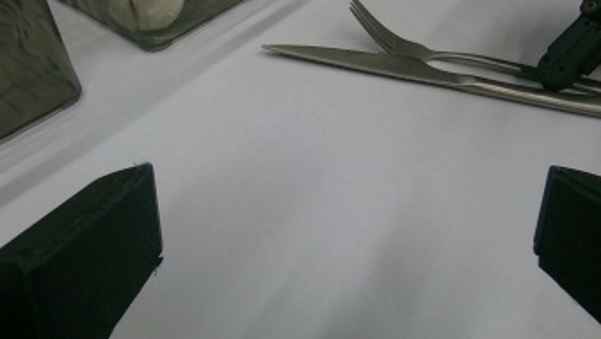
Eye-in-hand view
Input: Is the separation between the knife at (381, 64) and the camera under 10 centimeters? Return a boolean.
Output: False
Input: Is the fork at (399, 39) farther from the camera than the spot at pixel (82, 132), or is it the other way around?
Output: The fork at (399, 39)
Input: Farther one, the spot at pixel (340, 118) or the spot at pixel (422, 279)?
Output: The spot at pixel (340, 118)
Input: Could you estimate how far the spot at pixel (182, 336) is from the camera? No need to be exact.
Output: Around 14 centimeters
